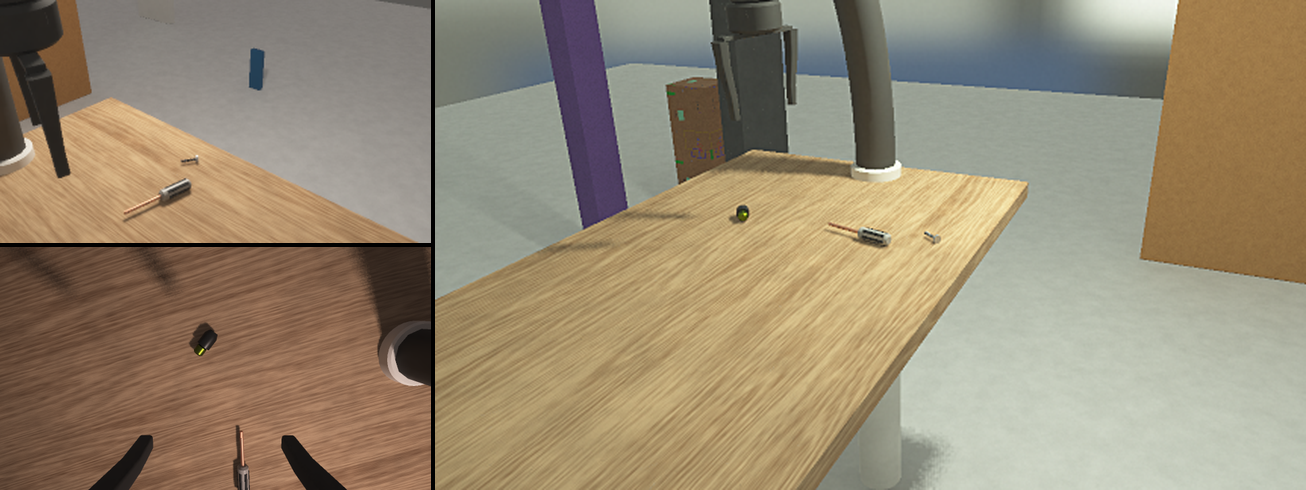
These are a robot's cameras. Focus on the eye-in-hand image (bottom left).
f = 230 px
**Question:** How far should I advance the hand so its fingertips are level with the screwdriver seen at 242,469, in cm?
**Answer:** 15.9 centimeters

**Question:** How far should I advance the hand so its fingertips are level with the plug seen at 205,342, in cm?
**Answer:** 15.1 centimeters

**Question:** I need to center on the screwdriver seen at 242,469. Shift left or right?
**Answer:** right

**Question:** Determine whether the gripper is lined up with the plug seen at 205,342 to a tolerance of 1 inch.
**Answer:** no

